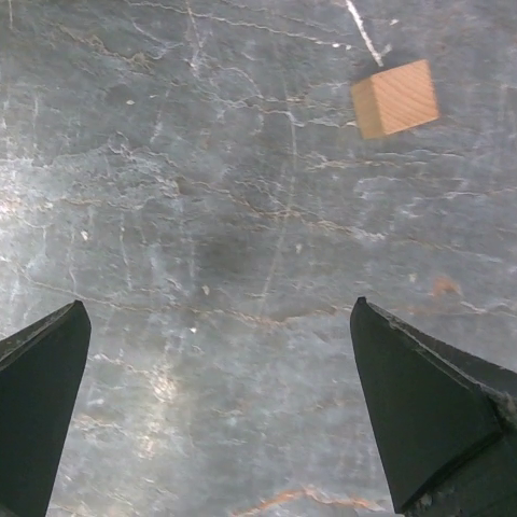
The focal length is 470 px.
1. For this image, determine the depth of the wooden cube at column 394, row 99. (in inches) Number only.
9.0
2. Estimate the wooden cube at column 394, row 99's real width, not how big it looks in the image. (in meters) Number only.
0.040
